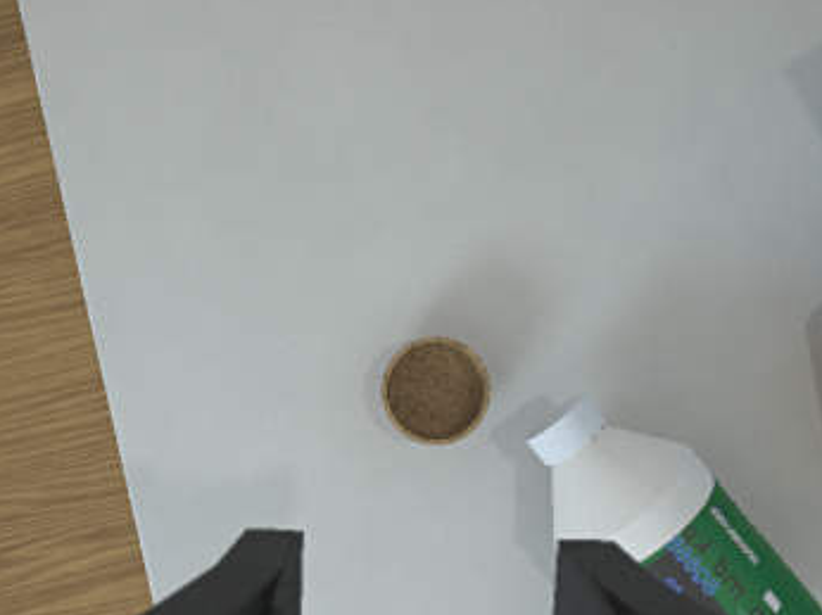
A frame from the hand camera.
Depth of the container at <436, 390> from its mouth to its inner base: 1.9 centimeters
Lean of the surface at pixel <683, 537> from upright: 81°
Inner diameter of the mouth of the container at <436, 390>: 4.1 centimeters
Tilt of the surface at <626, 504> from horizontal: 37°
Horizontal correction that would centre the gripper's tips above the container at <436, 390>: 2.6 centimeters
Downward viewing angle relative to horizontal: 86°
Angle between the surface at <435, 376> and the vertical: 90°
